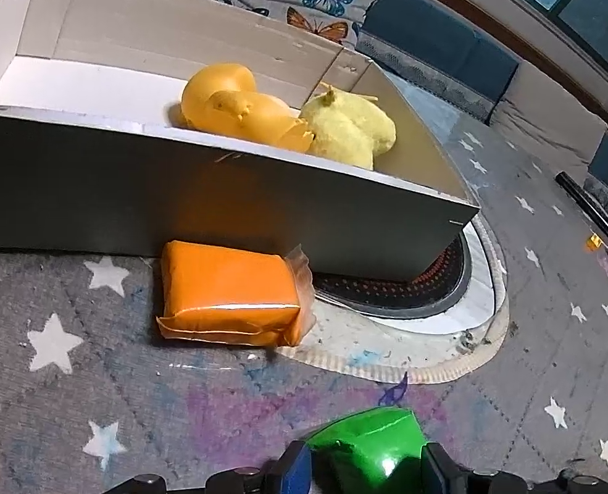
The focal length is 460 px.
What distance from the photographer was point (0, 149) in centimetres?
13.7

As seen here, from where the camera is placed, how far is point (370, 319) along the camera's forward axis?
0.816 ft

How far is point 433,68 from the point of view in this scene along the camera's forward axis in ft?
6.040

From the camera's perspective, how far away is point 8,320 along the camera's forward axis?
15.5 cm

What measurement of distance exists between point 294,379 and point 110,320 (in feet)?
0.275

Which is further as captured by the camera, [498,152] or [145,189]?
[498,152]

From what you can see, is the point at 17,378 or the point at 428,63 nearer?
the point at 17,378

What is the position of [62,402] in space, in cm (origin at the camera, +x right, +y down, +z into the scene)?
(-9.0, 5.1, 14.4)

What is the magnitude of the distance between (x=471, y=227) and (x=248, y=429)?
11.66 inches

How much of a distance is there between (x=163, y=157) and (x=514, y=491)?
15.5 cm

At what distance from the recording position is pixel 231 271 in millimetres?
193

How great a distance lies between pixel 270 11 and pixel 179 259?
1498 mm

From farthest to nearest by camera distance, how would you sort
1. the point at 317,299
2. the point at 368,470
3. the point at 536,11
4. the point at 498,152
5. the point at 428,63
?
the point at 536,11
the point at 428,63
the point at 498,152
the point at 317,299
the point at 368,470

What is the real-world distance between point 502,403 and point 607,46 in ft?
10.792

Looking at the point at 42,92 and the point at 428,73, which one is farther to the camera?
the point at 428,73

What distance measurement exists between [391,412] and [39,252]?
6.60 inches

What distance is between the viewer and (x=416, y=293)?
0.284 metres

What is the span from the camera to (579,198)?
656 mm

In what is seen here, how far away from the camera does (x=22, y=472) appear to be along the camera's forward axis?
0.119m

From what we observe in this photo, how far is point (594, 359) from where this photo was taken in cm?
33.4

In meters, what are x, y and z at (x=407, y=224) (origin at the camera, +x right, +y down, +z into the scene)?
(0.054, -0.013, 0.237)

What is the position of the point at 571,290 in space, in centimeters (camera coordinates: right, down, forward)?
(26.6, 3.4, 40.2)

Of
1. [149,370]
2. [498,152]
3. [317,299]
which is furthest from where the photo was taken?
[498,152]
